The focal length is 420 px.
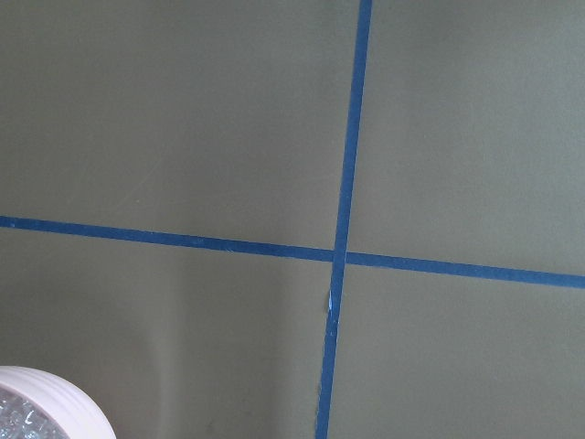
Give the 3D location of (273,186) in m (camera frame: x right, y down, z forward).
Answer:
(-0.017, -0.027, 0.357)

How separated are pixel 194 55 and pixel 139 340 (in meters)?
0.250

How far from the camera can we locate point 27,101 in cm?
37.4

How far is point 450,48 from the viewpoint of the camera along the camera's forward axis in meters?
0.346

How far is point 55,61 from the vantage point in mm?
373

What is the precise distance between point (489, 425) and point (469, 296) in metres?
0.106

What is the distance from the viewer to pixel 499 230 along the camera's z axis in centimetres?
34.3

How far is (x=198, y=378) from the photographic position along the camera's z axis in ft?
1.180

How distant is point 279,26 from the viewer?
0.358 m

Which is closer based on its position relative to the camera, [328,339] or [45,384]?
[45,384]

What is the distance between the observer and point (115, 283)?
36.6 cm

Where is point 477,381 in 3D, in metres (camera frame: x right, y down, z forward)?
(0.149, 0.133, 0.343)

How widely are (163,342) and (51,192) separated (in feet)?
0.539

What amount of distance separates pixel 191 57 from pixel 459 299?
303 mm

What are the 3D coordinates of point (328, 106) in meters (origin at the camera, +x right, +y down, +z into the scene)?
(0.029, -0.093, 0.354)

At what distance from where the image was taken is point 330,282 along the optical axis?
1.156 ft

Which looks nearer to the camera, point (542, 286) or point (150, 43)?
point (542, 286)

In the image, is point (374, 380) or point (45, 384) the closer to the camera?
point (45, 384)

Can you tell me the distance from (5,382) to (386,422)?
0.280 meters

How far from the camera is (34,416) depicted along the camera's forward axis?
1.053 ft

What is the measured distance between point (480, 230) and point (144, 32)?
1.083ft
